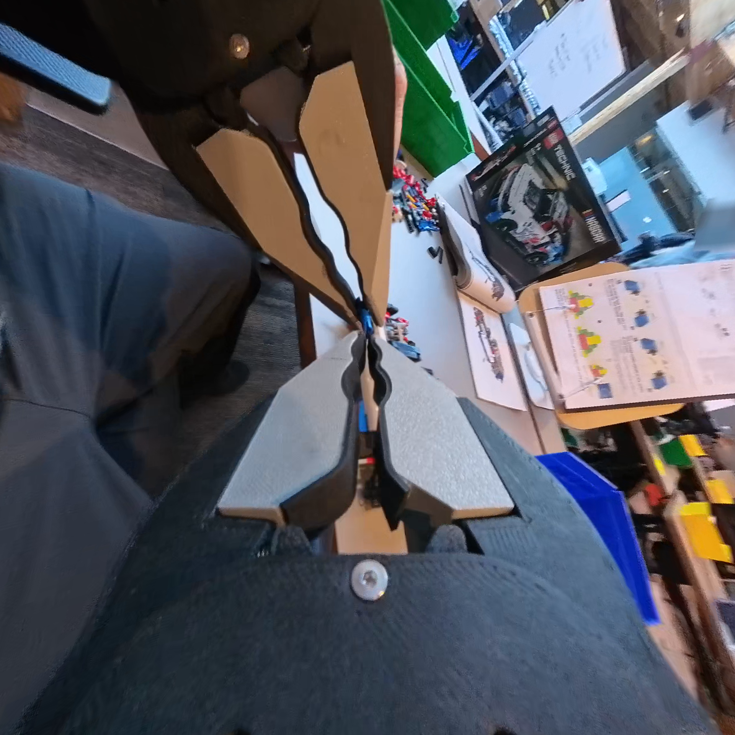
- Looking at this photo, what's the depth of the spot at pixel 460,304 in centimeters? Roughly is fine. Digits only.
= 63
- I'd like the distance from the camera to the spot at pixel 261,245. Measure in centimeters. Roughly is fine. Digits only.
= 13
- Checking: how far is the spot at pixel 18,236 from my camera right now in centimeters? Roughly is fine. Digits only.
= 27
